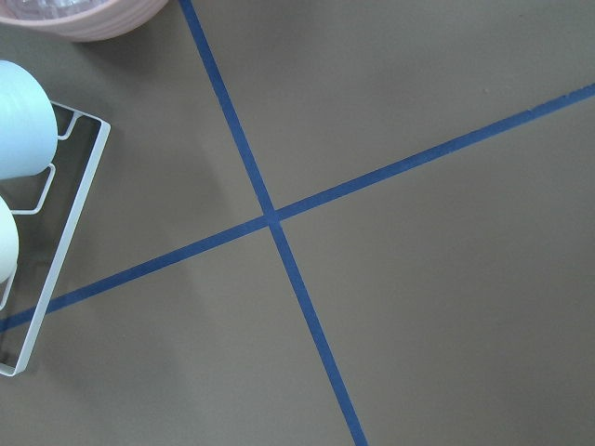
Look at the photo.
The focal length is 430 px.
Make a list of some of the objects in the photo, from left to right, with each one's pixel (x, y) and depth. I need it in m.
1. white cup: [8, 231], 0.271 m
2. white cup: [28, 125], 0.261 m
3. white metal rack: [64, 229], 0.367 m
4. pink bowl: [112, 19], 0.291 m

